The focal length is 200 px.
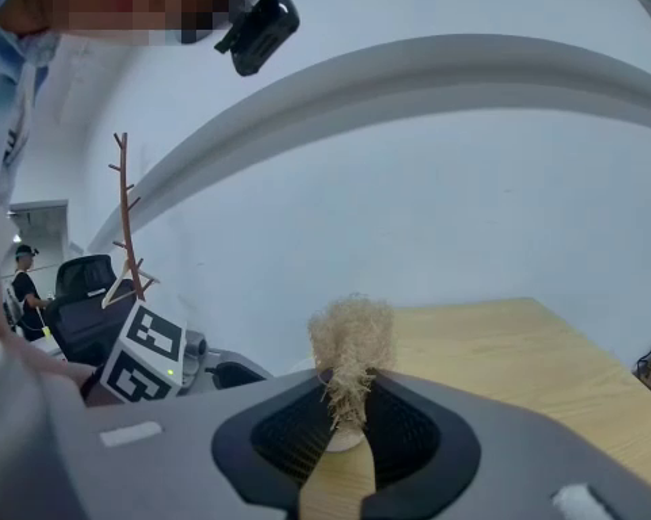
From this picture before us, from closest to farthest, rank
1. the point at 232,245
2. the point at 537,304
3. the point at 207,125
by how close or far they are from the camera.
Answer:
the point at 537,304
the point at 207,125
the point at 232,245

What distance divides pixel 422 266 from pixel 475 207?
0.235 meters

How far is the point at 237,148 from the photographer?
75.5 centimetres

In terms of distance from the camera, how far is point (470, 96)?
1.392 feet

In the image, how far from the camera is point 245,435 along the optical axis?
4.5 centimetres

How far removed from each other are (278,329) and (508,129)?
108.8cm

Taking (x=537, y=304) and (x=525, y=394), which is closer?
(x=525, y=394)

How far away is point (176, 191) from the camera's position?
952 mm

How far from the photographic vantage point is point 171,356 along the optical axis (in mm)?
159

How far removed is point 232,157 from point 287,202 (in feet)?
1.115

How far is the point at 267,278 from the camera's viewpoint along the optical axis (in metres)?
0.804

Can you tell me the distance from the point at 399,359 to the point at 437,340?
0.352 ft

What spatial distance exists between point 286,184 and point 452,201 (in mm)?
544

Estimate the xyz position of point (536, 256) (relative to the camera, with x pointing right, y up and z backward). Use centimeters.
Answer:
(62.8, 1.8, -42.5)

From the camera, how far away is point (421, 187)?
21.15 inches

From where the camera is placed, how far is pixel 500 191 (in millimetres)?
448

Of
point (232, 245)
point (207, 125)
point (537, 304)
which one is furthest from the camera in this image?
point (232, 245)

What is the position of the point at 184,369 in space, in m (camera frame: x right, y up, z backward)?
(-0.144, -0.106, -0.172)

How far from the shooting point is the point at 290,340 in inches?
32.34

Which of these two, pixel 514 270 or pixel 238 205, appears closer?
pixel 514 270

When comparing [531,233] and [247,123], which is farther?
[247,123]

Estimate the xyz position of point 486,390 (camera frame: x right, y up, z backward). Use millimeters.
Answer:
(236, -197, -215)

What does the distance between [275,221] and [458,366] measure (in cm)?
69.9
